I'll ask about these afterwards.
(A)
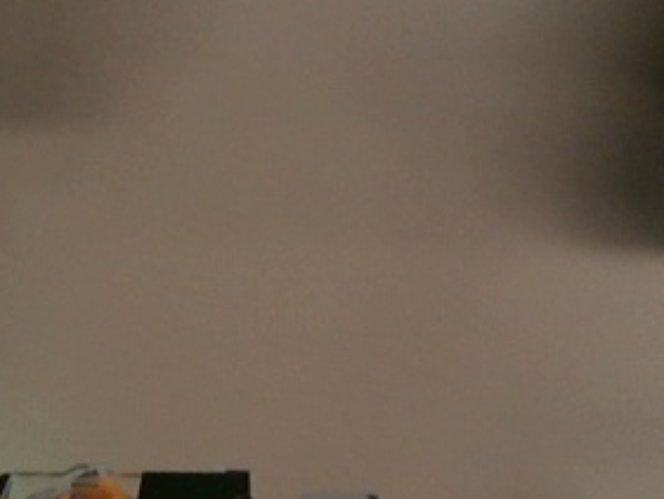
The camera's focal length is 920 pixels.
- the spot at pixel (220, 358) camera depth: 462mm
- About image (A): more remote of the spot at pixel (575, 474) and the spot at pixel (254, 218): the spot at pixel (575, 474)
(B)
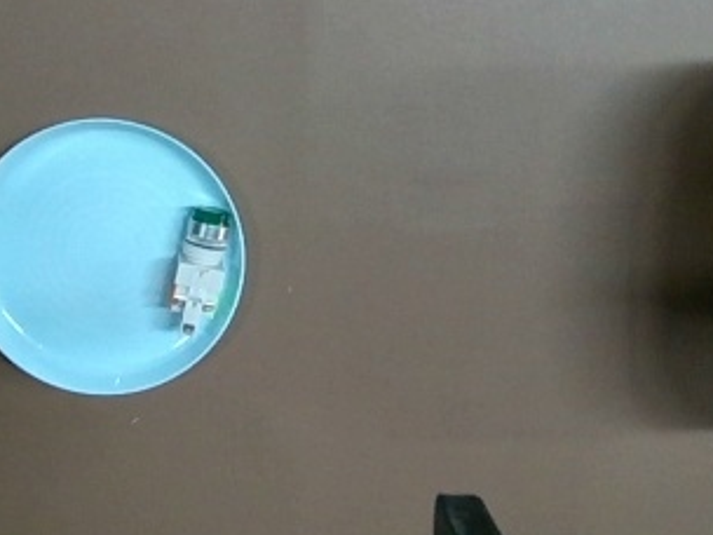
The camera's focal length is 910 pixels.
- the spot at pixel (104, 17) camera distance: 553mm
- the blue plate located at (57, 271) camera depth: 585mm
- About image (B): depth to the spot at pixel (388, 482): 663mm
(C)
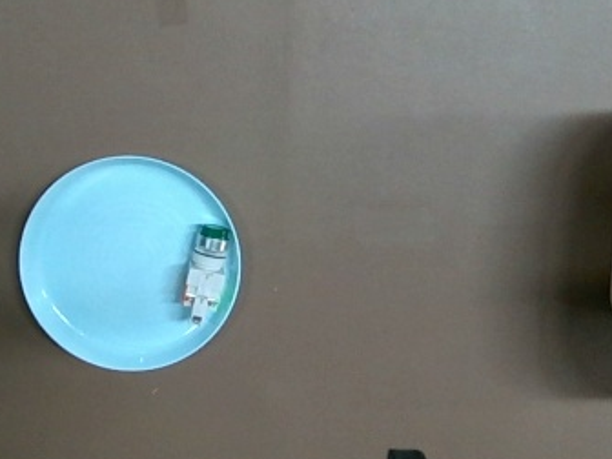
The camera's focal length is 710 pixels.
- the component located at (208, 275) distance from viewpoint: 568mm
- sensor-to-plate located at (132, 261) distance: 590mm
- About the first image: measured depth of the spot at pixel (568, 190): 424mm
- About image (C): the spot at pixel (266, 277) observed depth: 611mm
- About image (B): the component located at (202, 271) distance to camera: 569mm
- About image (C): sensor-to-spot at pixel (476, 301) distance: 640mm
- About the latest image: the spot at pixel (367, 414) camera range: 648mm
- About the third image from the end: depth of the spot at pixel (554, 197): 425mm
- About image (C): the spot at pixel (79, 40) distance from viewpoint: 552mm
